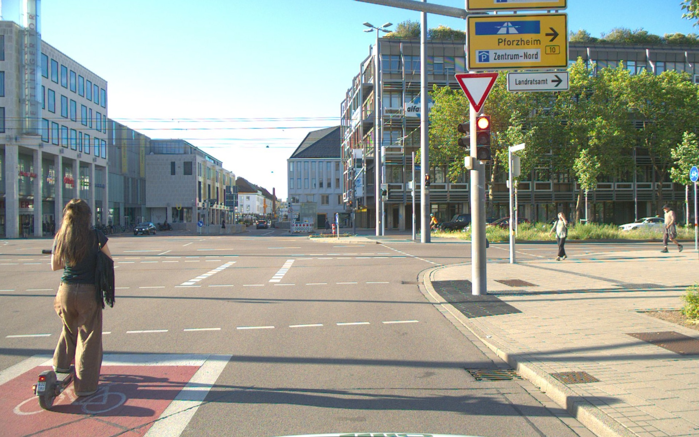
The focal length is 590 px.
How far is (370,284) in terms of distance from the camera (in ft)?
42.6

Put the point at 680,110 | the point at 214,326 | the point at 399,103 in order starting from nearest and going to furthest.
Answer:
the point at 214,326
the point at 680,110
the point at 399,103

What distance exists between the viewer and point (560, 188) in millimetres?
69343

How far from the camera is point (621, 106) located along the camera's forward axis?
2311 inches

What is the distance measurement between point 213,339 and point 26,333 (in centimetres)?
251

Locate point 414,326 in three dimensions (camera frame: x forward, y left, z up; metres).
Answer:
(8.18, -0.83, -1.47)

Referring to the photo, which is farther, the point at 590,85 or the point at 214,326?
the point at 590,85

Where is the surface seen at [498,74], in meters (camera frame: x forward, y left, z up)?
(11.19, -2.72, 2.55)

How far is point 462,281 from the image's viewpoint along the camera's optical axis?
13.5 meters

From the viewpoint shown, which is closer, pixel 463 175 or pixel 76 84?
pixel 463 175

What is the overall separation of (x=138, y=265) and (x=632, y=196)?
212 ft

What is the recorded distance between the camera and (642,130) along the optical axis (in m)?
64.6

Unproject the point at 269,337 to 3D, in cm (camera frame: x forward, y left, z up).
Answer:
(751, 109, -149)

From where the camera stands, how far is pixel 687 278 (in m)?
12.9

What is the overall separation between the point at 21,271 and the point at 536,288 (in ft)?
44.8

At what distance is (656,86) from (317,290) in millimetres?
56421

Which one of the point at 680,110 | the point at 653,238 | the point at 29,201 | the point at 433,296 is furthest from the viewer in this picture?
the point at 29,201

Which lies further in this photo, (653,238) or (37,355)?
(653,238)

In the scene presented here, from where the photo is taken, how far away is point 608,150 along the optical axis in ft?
182

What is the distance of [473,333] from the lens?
7.78 metres

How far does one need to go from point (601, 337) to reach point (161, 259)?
1662 centimetres

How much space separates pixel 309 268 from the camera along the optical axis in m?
17.1

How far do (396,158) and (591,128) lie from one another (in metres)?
21.0
